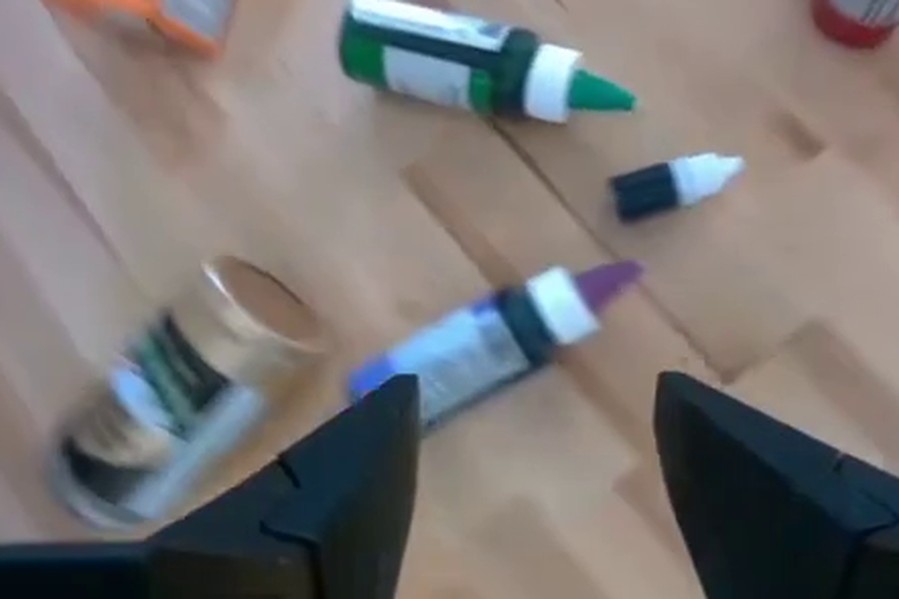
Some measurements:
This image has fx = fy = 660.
Can you tell me whether the white cap at <563, 309> or the green-capped bottle at <445, 57> is farther from the gripper's fingertips?

green-capped bottle

Should the robot move its gripper left or right to get away from the purple-tipped bottle at <490, 342>?

right

Which direction in the image, down or up, should the green-capped bottle at <445, 57> be moved toward the purple-tipped bottle at <490, 342>?

down

